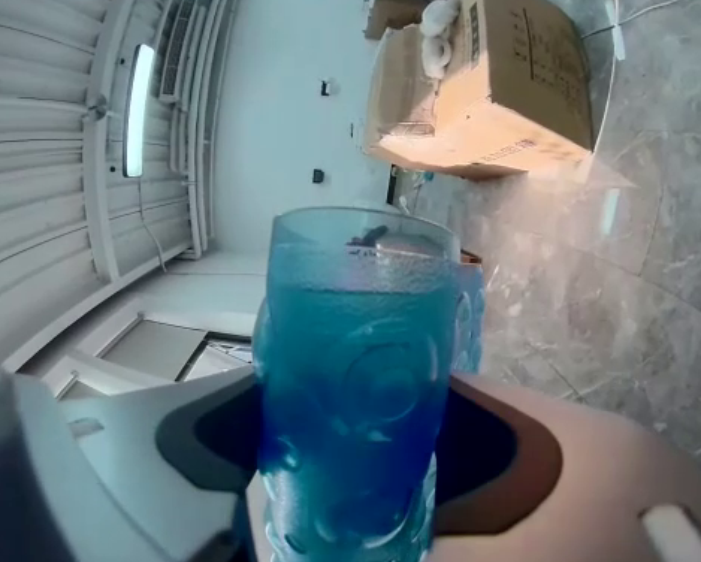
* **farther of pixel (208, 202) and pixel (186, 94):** Pixel (208, 202)
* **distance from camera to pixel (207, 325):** 1.78m
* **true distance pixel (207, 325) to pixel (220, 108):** 2.72m
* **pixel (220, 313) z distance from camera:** 1.75m
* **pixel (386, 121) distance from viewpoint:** 0.80m
